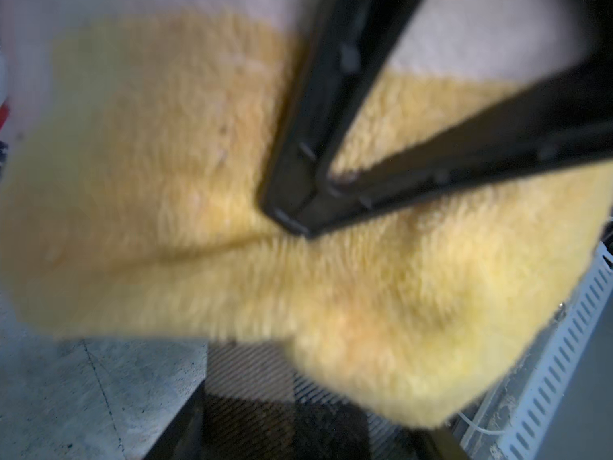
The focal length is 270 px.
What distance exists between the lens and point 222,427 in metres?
0.064

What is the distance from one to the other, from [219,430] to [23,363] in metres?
0.159

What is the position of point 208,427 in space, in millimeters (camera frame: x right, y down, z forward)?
(-24, 45, 64)

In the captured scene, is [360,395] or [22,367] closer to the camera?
[360,395]

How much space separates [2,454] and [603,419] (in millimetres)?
451

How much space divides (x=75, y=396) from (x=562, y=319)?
37.7cm

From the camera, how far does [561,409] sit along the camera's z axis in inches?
9.23

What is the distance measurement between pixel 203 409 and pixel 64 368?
14.2cm

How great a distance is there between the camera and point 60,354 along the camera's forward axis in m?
0.150

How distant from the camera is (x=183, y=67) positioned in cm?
4.9

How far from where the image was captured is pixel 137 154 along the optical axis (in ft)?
0.169

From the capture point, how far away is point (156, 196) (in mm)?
52

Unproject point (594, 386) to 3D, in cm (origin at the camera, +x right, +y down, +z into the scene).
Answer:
(26.8, 13.6, 25.0)

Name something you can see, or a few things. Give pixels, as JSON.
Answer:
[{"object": "eyeglass case", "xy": [258, 382]}]

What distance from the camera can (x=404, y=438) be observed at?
2.50 inches

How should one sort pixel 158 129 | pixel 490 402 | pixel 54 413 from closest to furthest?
pixel 158 129 < pixel 54 413 < pixel 490 402

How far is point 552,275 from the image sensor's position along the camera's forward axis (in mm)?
55

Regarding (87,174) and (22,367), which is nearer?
(87,174)
